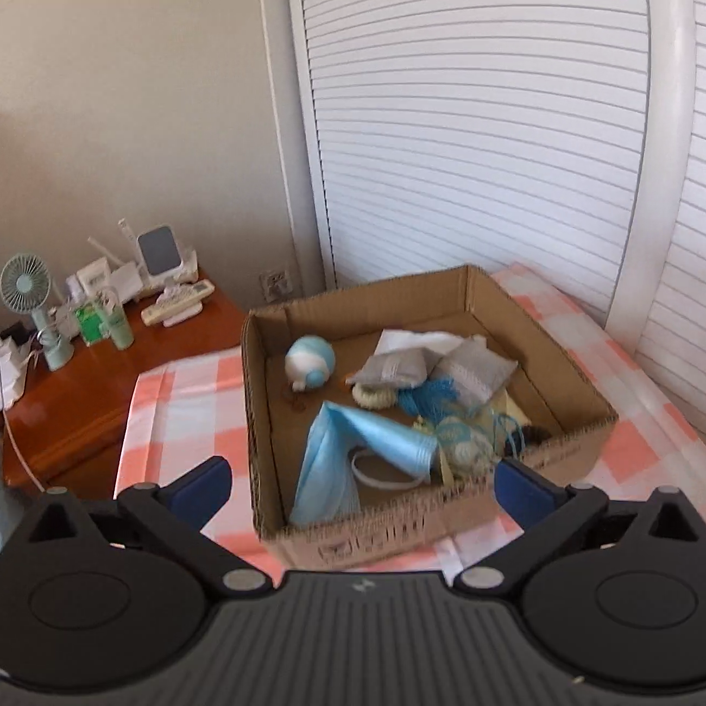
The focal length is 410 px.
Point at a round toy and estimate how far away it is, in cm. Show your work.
Location: (308, 364)
Opposite edges: (303, 337), (316, 388)
Size in pixels = √((316 − 303)² + (388 − 337)²) = 53 px
True size ≈ 4.7 cm
Depth = focal length × true size ÷ size in pixels = 410 × 4.7 ÷ 53 = 36.4 cm
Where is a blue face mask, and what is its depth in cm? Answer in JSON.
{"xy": [327, 493], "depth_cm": 25.1}
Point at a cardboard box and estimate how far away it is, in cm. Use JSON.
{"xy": [462, 300], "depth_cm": 44.6}
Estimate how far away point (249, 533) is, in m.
0.284
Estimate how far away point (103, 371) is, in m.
0.537
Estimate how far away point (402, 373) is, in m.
0.340
